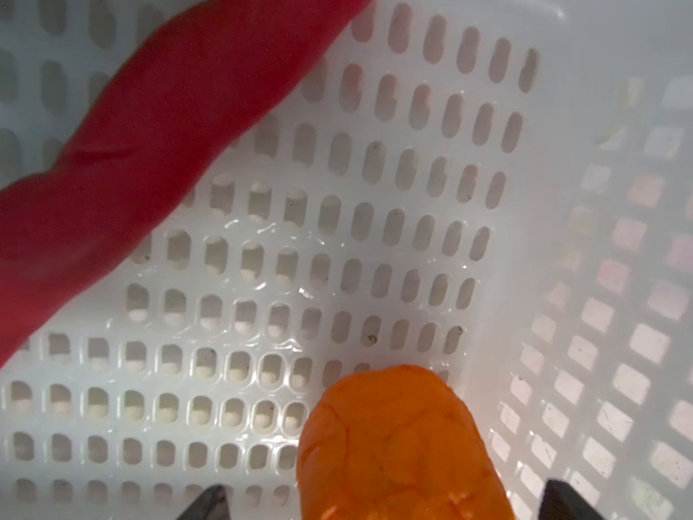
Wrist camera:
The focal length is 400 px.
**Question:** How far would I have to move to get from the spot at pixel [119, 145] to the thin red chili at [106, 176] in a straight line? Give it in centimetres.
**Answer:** 0.7 cm

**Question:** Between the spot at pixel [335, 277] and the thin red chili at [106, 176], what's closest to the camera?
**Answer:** the thin red chili at [106, 176]

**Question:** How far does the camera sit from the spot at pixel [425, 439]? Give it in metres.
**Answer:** 0.090 m

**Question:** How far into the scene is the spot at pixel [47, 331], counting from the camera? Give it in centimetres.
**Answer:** 12.1 cm

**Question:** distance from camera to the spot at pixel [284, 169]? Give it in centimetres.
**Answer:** 11.4 cm

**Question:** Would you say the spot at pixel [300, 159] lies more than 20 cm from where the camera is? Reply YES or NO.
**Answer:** NO

